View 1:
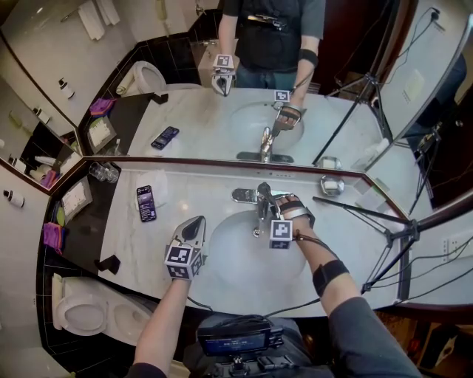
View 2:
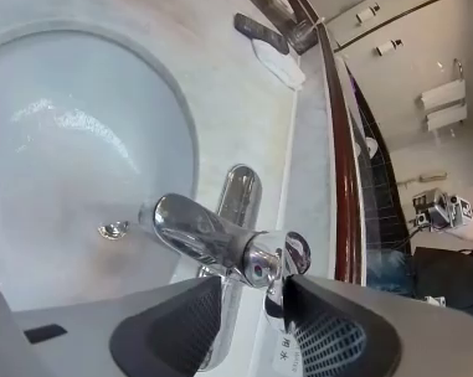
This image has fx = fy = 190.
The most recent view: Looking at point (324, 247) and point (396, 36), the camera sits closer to point (324, 247).
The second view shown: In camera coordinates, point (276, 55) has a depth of 42.3 cm.
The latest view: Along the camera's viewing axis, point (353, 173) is 24.6 cm out.
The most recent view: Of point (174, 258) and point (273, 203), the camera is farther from point (273, 203).
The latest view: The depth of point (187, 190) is 24.6 cm.
